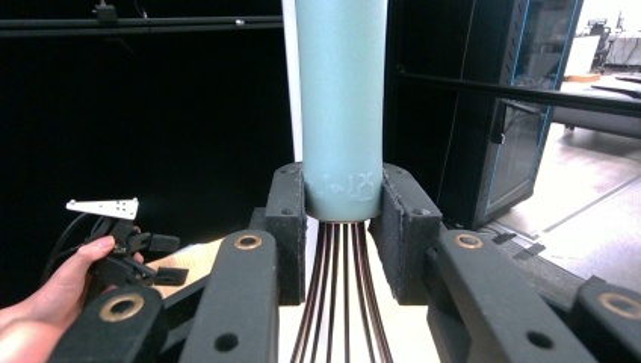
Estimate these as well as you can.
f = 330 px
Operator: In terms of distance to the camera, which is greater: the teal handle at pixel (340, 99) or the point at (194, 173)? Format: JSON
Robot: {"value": "point at (194, 173)"}
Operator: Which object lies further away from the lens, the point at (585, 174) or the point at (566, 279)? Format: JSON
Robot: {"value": "point at (585, 174)"}
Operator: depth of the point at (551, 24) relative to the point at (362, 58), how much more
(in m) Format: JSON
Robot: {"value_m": 1.33}
